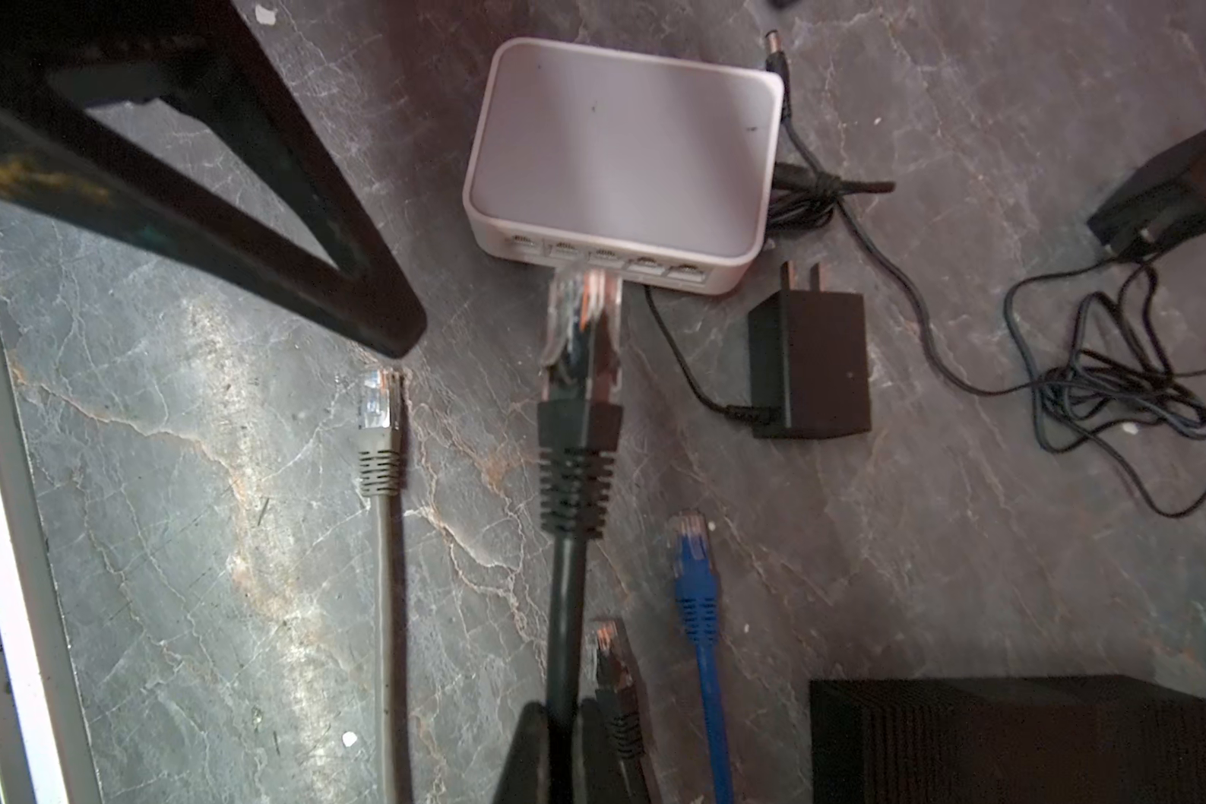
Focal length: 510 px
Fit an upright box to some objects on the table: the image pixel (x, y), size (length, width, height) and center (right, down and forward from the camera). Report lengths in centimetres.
1. black power adapter: [809, 371], [5.8, 3.8, 2.6], [7.4, -1.3, 20.8] cm

